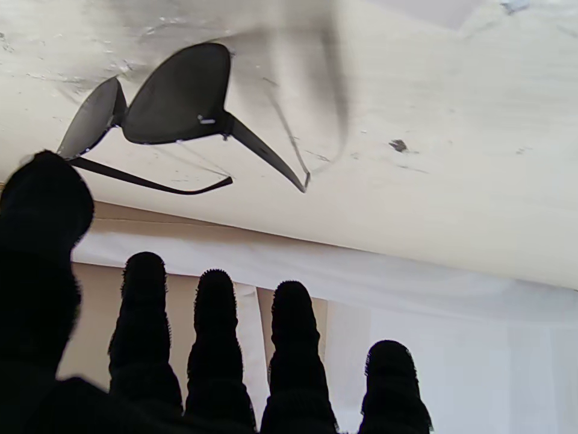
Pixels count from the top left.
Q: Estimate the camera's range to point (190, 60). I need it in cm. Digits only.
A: 14.9
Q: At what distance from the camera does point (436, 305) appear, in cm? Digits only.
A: 44.0
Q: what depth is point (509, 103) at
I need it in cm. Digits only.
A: 16.4
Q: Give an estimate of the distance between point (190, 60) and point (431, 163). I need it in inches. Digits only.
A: 6.2
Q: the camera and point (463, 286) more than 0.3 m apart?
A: yep
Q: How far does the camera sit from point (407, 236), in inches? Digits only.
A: 14.8
